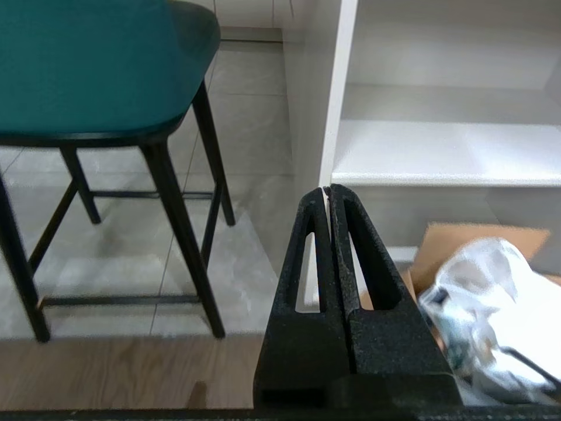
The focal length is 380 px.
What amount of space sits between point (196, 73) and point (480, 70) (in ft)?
2.061

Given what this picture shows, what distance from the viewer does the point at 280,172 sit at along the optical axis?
1320 millimetres

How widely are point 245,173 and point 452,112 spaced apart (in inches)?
29.11

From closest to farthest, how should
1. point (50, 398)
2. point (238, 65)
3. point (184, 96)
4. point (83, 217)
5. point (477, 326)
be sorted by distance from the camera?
point (184, 96), point (477, 326), point (50, 398), point (83, 217), point (238, 65)

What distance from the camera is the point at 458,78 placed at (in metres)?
0.818

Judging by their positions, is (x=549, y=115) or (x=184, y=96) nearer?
(x=184, y=96)

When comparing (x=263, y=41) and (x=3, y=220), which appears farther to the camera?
(x=263, y=41)

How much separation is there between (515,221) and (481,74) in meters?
0.387

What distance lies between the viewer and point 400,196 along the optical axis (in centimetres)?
106.3

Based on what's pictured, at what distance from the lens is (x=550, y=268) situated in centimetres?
82.7

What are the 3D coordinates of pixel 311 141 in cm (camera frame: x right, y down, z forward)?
(5.7, -12.7, 69.1)

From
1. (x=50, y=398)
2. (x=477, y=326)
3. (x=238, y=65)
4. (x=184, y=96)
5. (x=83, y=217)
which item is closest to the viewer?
(x=184, y=96)

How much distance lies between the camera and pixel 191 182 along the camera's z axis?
50.37 inches

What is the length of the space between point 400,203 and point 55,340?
0.913 metres

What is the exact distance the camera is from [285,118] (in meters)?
1.581

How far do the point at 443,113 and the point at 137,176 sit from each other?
981 mm

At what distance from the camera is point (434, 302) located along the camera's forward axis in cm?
66.8

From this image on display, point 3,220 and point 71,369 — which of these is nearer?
point 3,220

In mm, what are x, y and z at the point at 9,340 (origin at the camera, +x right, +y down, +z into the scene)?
(-600, 289, 865)

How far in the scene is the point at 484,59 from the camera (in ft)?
2.589

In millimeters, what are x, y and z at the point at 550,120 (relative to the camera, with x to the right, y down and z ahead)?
(550, -184, 736)

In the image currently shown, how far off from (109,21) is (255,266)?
0.724 metres

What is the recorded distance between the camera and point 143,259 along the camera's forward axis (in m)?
1.035
